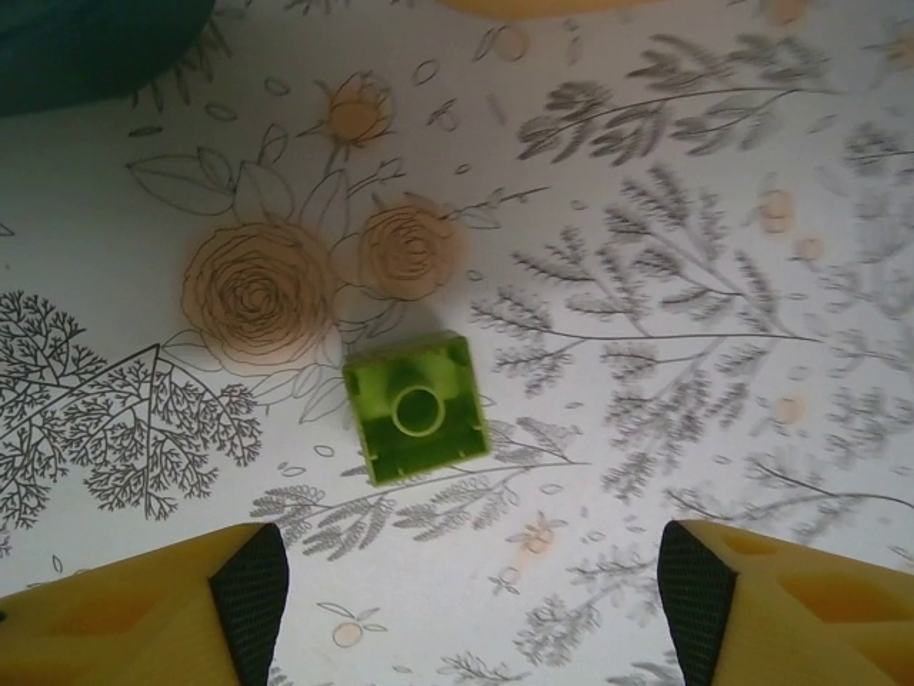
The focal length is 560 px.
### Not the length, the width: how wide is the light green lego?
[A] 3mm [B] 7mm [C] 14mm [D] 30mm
D

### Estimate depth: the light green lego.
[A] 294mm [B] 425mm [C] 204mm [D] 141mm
D

